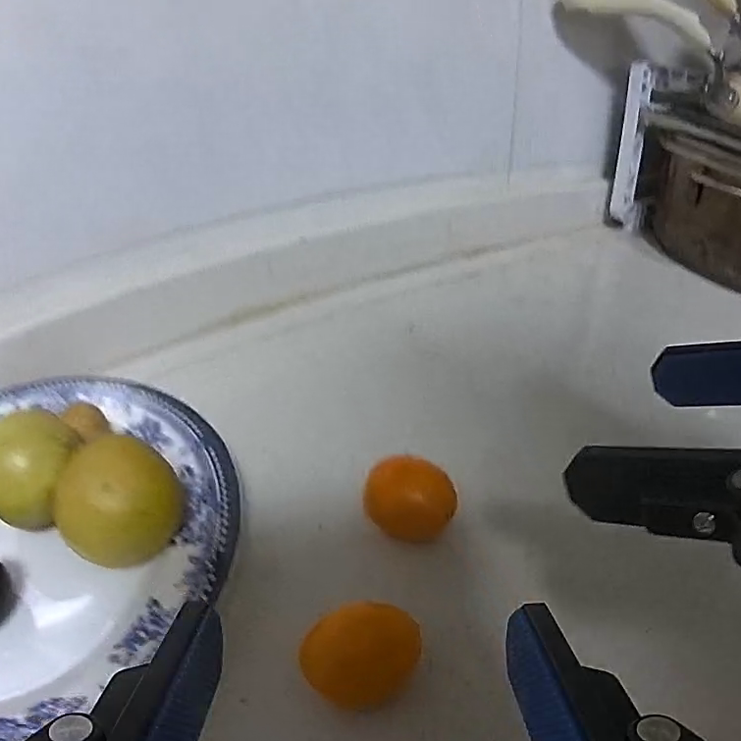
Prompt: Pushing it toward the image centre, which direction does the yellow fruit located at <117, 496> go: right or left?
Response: right

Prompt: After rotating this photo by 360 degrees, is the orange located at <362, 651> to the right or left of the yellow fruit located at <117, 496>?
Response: right

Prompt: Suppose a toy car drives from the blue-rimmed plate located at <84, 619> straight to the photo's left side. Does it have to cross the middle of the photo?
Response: no

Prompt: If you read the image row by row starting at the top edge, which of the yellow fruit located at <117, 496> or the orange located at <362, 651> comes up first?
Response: the yellow fruit

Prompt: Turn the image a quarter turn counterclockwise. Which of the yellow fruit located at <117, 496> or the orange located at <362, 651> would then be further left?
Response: the yellow fruit

